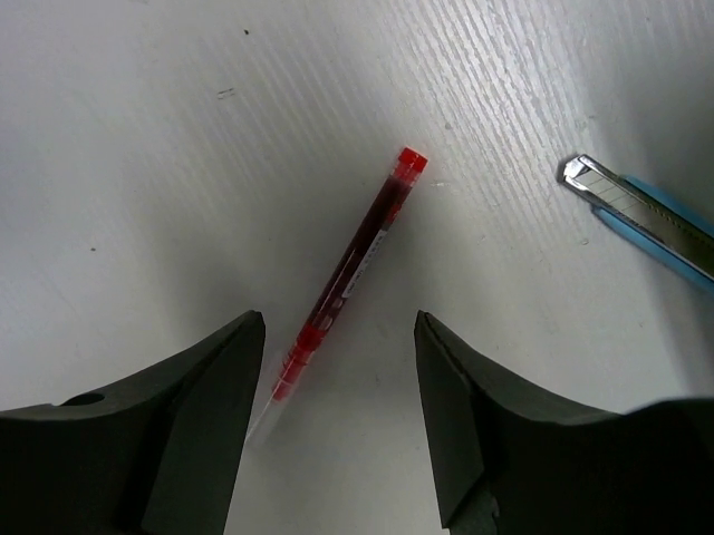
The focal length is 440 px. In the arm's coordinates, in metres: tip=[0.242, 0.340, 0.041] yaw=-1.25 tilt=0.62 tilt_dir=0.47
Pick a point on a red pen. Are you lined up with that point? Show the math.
Red pen: pixel (346, 271)
Spot straight below the gripper: (346, 304)
Error right in the picture: about 0.000 m
Error up in the picture: about 0.013 m
Picture right, in the arm's axes = (cos(yaw), sin(yaw)) = (cos(-1.25), sin(-1.25)) = (0.315, -0.949)
Picture up, in the arm's axes = (-sin(yaw), cos(yaw)) = (0.949, 0.315)
Move = error right * picture right + error up * picture up = 0.000 * (0.315, -0.949) + 0.013 * (0.949, 0.315) = (0.012, 0.004) m
Goal = tip + move = (0.242, 0.340) + (0.012, 0.004) = (0.254, 0.344) m
Length of the move = sqrt(0.012^2 + 0.004^2) = 0.013 m
Lined up (within 0.02 m)? 0.013 < 0.02, so yes
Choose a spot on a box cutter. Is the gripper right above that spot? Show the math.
Box cutter: pixel (653, 220)
Spot straight below the gripper: (346, 304)
Error right in the picture: about 0.106 m
Error up in the picture: about 0.036 m
Picture right, in the arm's axes = (cos(yaw), sin(yaw)) = (cos(-1.25), sin(-1.25)) = (0.315, -0.949)
Picture up, in the arm's axes = (-sin(yaw), cos(yaw)) = (0.949, 0.315)
Move = error right * picture right + error up * picture up = 0.106 * (0.315, -0.949) + 0.036 * (0.949, 0.315) = (0.068, -0.089) m
Goal = tip + move = (0.242, 0.340) + (0.068, -0.089) = (0.310, 0.251) m
Length of the move = sqrt(0.068^2 + (-0.089)^2) = 0.112 m
Lined up (within 0.02 m)? 0.112 >= 0.02, so no
